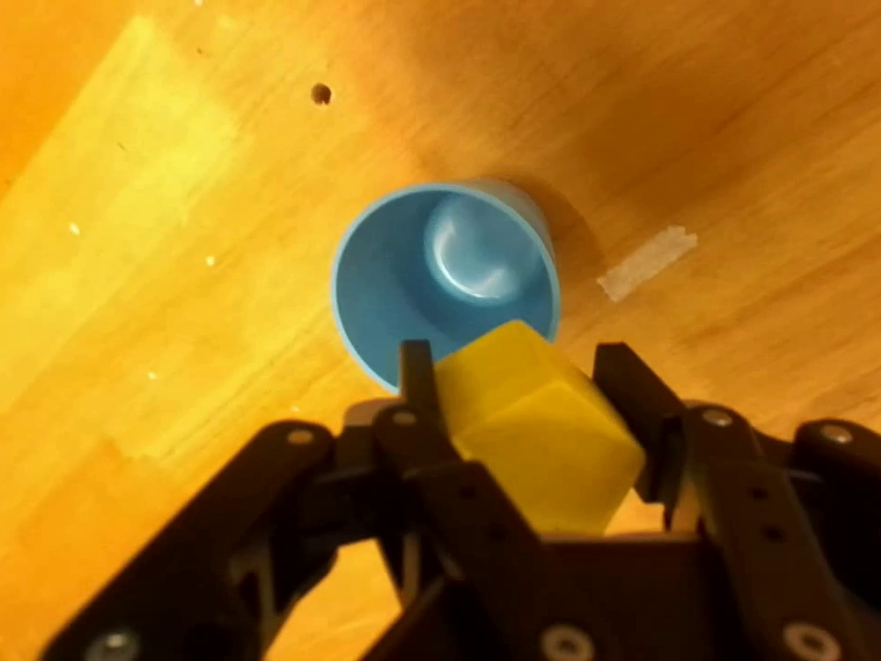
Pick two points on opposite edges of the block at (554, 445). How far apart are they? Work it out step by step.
Real size ≈ 5.0 cm
Endpoints: (459, 350), (617, 509)
Apparent size = √((617 - 459)² + (509 - 350)²) = 224 px
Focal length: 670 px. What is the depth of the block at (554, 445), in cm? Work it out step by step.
Distance = focal length · real size / apparent size = 670 · 5.0 / 224 = 15.0 cm
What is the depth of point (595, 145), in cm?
26.3
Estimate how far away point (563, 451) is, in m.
0.139
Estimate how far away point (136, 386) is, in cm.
38.3
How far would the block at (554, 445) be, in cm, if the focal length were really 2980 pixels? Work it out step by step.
Distance = focal length · real size / apparent size = 2980 · 5.0 / 224 = 66.5 cm
